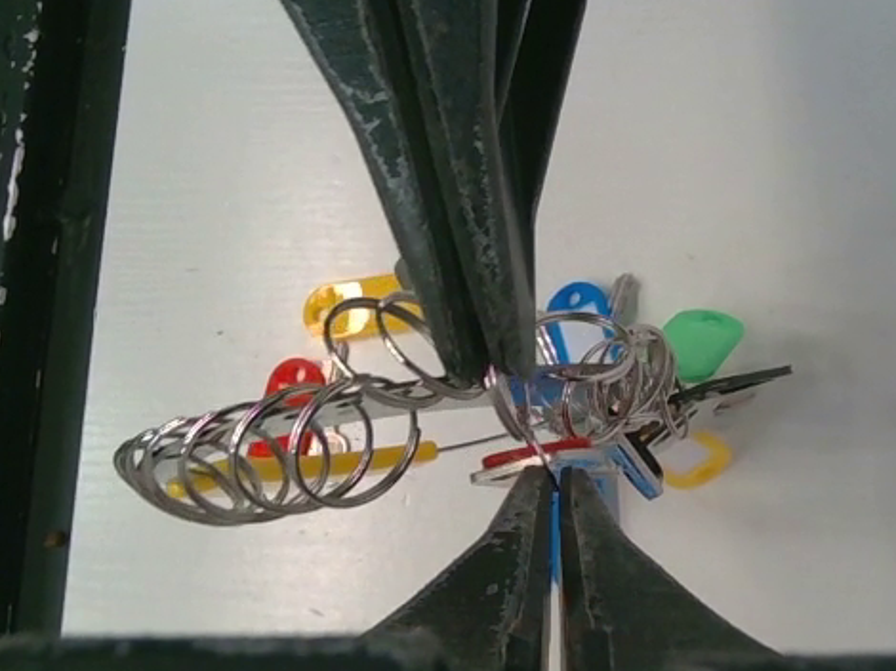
Q: Lateral shift needed to align the end effector with the yellow-tagged key at <357, 290> in inches?
A: left by 2.9 inches
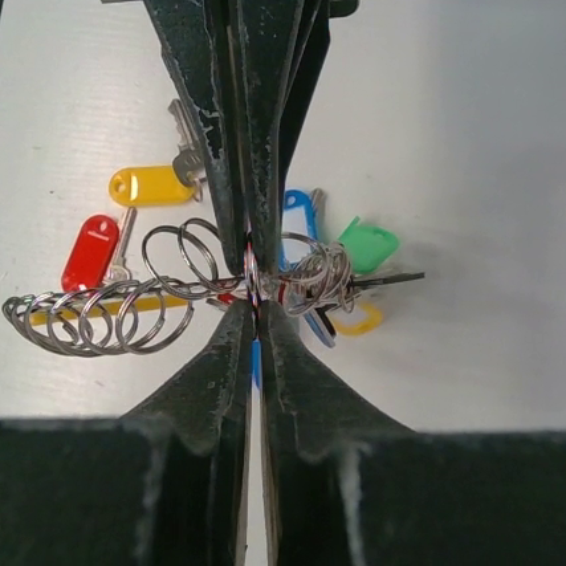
Q: Lateral shift needed to align the end effector with the red tag at <90, 255> in inches?
A: left by 3.6 inches
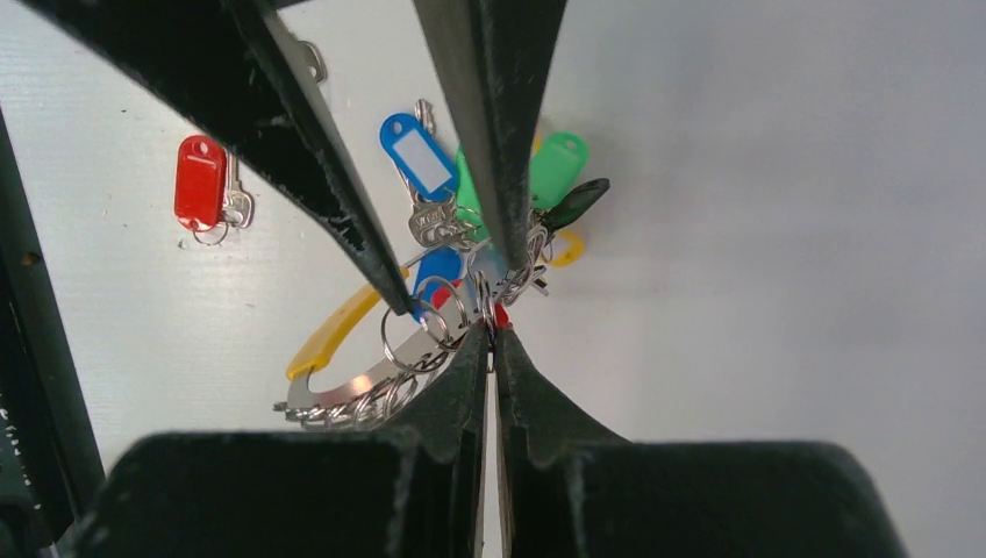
Q: Lateral shift needed to align the end effector with the red tag at <200, 177> in inches?
A: left by 5.7 inches
